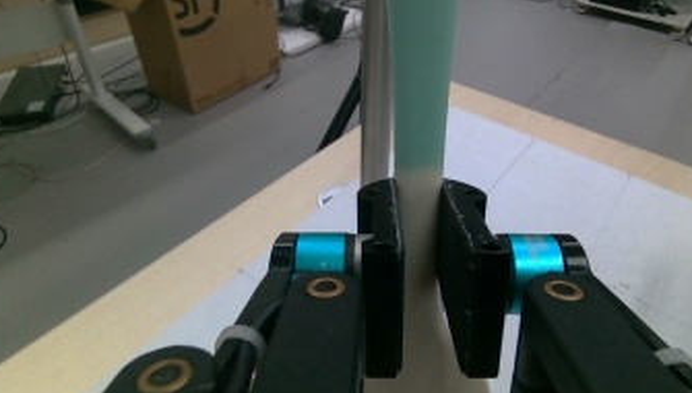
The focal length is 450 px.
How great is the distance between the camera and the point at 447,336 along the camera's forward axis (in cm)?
9.9

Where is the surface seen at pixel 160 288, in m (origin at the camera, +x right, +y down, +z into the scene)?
(-0.167, 0.083, 0.415)

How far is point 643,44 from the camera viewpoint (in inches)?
99.34

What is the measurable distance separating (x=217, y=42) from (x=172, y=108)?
333mm

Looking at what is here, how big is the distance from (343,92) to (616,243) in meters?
1.662

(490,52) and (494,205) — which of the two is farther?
(490,52)

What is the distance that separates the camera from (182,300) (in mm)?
402

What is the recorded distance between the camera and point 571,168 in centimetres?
54.5

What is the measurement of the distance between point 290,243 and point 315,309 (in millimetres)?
22

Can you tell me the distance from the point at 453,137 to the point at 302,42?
74.53 inches

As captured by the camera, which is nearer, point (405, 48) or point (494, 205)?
point (405, 48)

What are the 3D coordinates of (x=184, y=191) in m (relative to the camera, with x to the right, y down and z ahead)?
(-0.518, -0.017, 1.484)

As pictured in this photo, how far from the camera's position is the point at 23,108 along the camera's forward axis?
1.757 metres

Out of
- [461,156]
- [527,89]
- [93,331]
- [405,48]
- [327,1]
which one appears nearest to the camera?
[405,48]

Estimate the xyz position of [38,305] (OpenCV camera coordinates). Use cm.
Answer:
(-76.0, 26.9, 115.2)

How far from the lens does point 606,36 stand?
2603 mm

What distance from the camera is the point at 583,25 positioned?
107.57 inches

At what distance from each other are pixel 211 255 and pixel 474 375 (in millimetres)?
397

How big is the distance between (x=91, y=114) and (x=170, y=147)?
0.423m

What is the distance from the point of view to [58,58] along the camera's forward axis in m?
2.132

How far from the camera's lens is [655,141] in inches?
69.19

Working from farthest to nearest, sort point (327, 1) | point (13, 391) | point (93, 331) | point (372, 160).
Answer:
point (327, 1)
point (93, 331)
point (13, 391)
point (372, 160)

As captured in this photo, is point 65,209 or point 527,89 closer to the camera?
point 65,209
